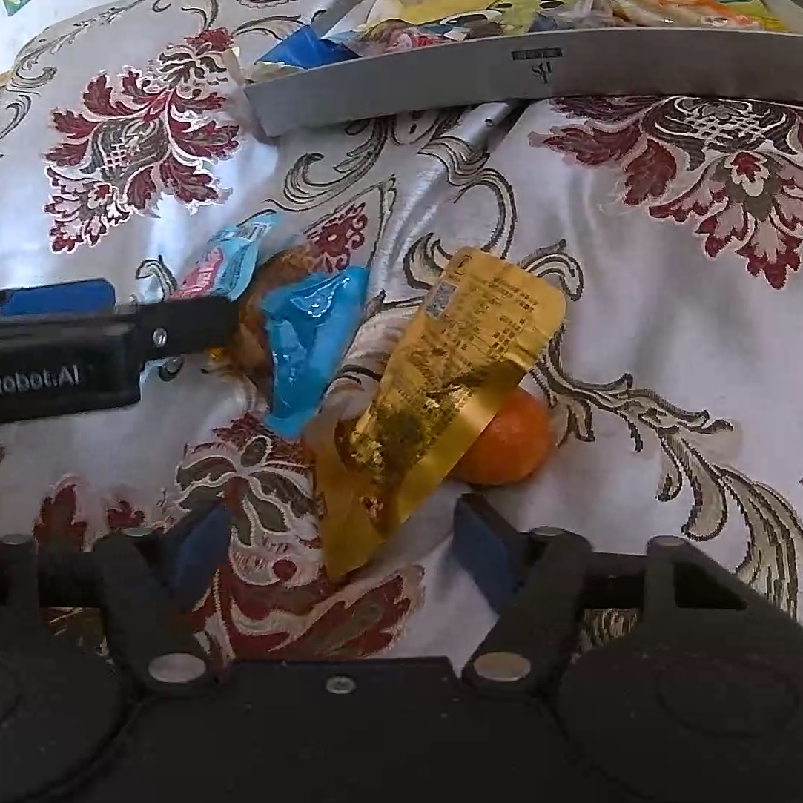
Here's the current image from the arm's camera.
The gold packet sits 6.0 inches from the camera.
Measured from the camera, the patterned cloth is 5.7 inches away.
Of the grey tray and the orange fruit, nearest the camera position is the orange fruit.
The distance separating the gold packet at [488, 316] and the grey tray at [319, 99] is roughly 7.5 inches.
Judging from the image, the gold packet is about 3.6 inches long.
In the real scene, the orange fruit at [509, 451] and the patterned cloth at [732, 377] are separated by 3.1 inches, point to point.
